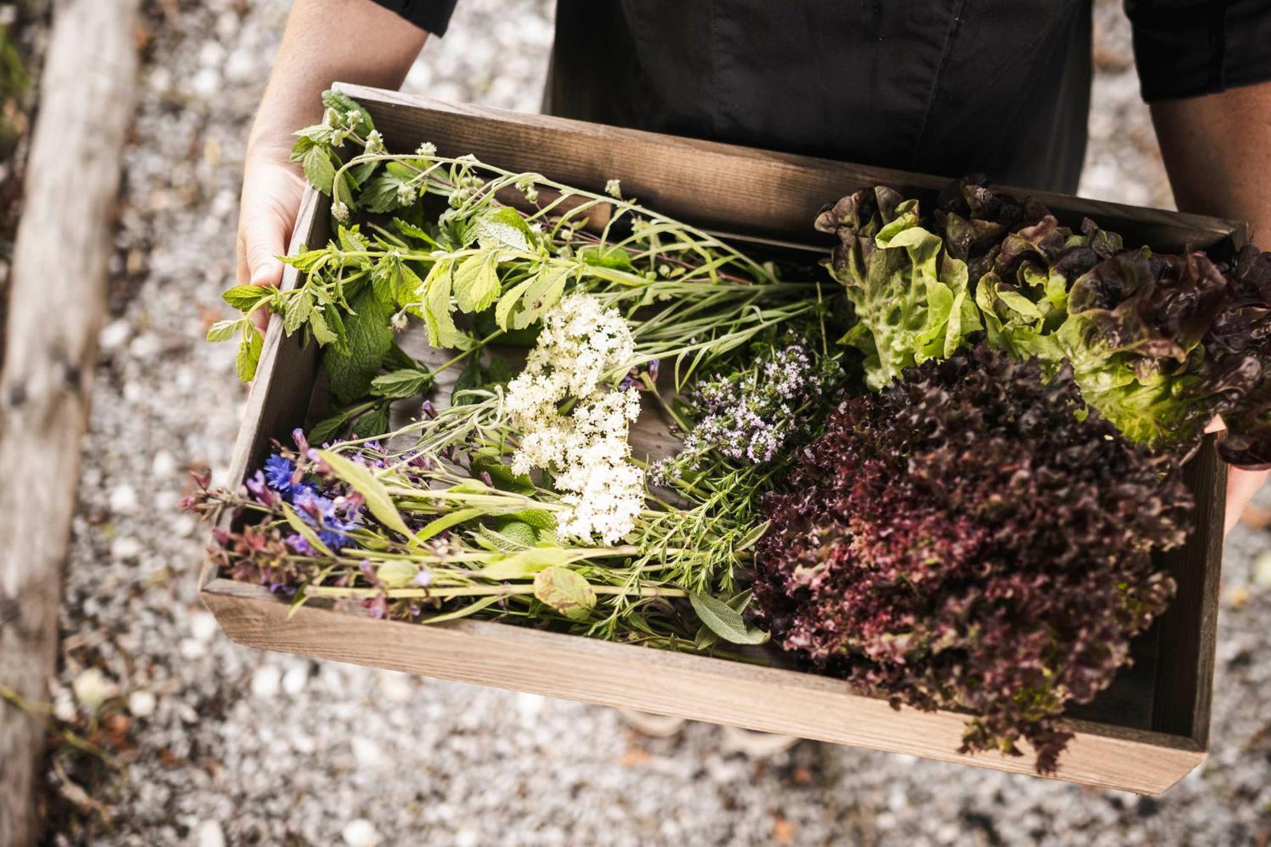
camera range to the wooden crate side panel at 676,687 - 26 inches
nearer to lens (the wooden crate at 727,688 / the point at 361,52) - the wooden crate at 727,688
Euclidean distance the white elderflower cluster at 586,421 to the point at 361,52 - 11 inches
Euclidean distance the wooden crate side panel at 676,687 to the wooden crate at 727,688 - 1 inch
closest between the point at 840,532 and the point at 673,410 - the point at 840,532
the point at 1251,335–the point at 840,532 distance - 9 inches
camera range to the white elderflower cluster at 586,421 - 28 inches
